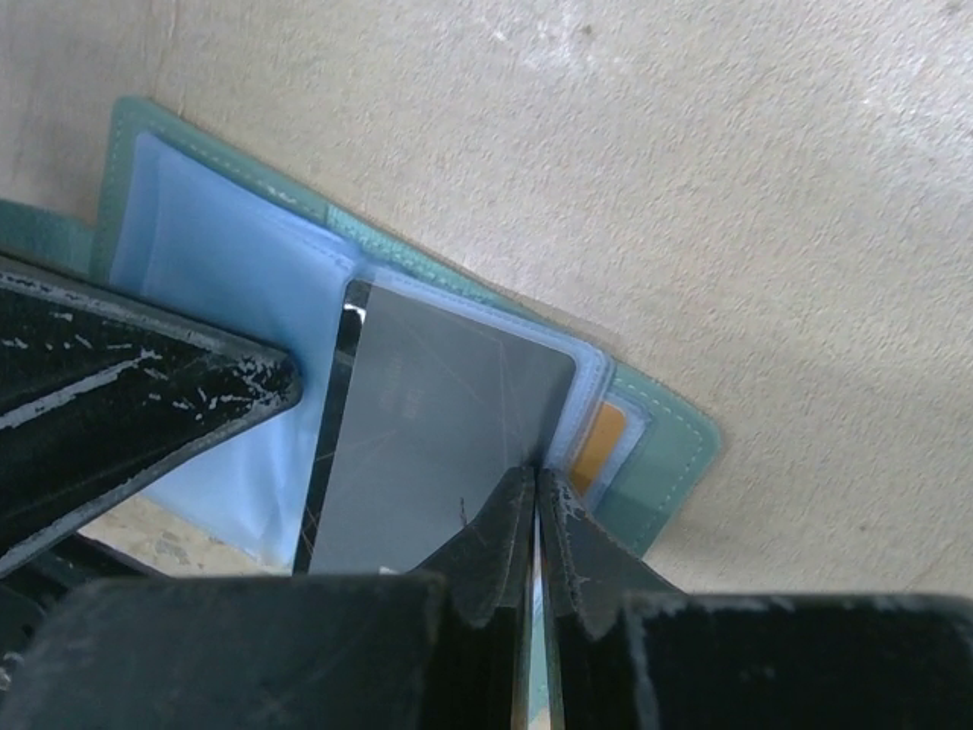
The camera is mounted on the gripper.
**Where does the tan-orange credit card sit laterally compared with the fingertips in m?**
right by 0.016

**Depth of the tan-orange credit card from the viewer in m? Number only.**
0.147

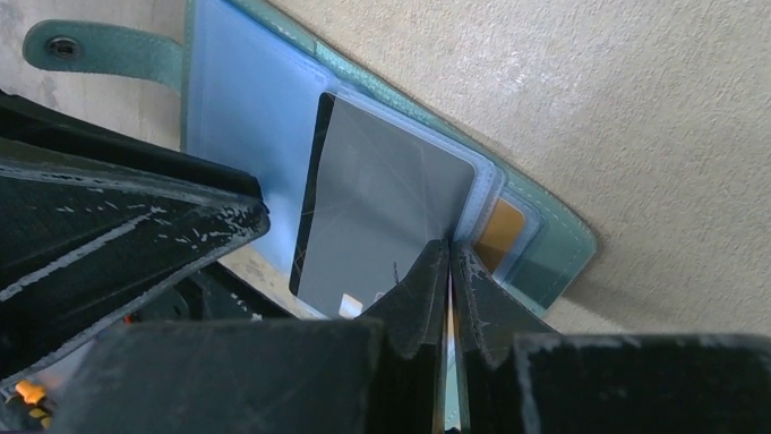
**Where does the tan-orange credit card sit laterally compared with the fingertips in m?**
right by 0.015

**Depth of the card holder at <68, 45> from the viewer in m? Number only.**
0.177

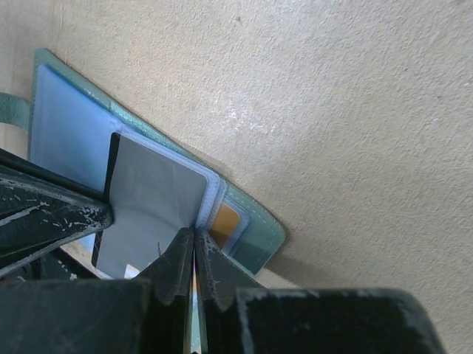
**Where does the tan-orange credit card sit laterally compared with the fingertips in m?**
right by 0.014

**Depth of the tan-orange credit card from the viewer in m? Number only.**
0.140

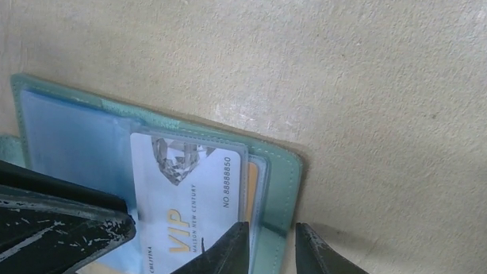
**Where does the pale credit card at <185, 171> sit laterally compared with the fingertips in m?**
left by 0.039

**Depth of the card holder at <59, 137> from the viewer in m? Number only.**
0.175

